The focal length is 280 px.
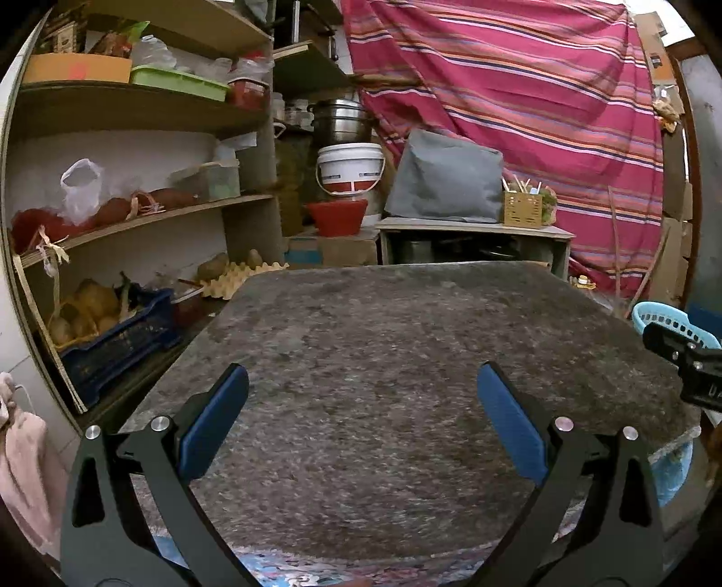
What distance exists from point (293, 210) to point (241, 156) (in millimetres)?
326

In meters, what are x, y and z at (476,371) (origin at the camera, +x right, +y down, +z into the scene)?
(0.131, 0.094, 0.287)

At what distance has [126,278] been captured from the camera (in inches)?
22.09

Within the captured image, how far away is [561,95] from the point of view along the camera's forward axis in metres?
0.854

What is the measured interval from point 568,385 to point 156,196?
0.857 meters

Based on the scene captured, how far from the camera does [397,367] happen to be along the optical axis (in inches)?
12.27

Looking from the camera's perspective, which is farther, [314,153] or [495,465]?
[314,153]

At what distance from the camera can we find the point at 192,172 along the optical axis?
64.6 cm

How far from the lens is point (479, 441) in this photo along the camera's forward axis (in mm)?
197

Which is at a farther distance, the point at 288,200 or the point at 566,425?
the point at 288,200

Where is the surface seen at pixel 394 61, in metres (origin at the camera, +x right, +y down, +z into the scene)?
(0.166, -1.133, 1.048)

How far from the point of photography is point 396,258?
1.147m

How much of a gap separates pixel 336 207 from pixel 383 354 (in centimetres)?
73.3

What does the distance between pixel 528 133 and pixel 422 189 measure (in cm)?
66.3

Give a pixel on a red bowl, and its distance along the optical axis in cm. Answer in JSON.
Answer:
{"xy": [336, 217], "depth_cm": 97.8}

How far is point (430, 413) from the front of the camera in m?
0.239

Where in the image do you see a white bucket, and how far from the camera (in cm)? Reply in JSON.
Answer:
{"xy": [349, 167], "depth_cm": 109.6}

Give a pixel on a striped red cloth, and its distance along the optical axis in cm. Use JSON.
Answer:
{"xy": [518, 90], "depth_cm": 93.4}

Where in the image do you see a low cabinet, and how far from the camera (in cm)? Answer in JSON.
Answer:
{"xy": [473, 230], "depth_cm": 89.3}

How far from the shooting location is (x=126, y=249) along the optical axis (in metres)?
0.574

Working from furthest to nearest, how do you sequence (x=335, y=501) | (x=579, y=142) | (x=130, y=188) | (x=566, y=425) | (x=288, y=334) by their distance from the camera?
(x=579, y=142) → (x=130, y=188) → (x=288, y=334) → (x=335, y=501) → (x=566, y=425)
